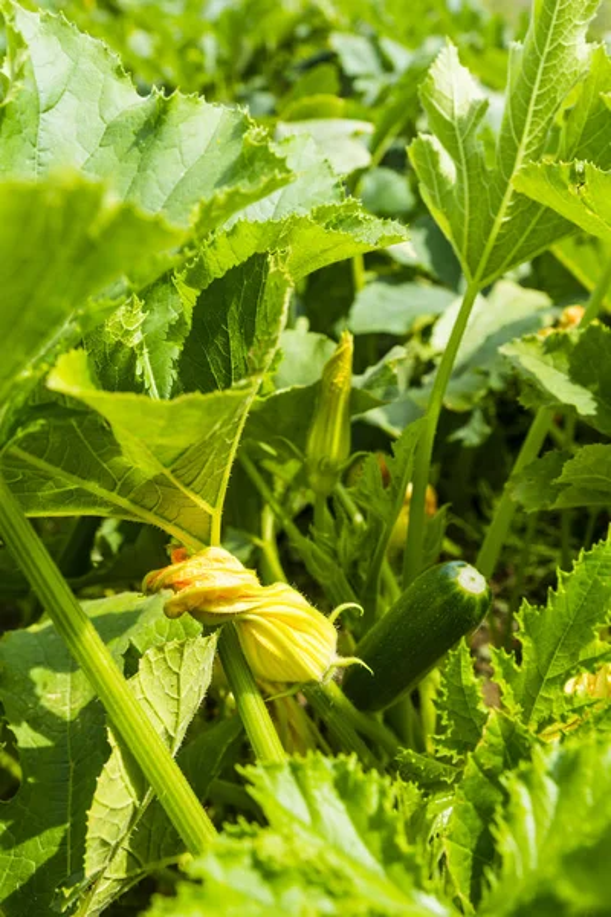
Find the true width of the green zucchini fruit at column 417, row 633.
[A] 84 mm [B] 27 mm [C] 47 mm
C
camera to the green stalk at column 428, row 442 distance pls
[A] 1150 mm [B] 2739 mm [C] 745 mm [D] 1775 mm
A
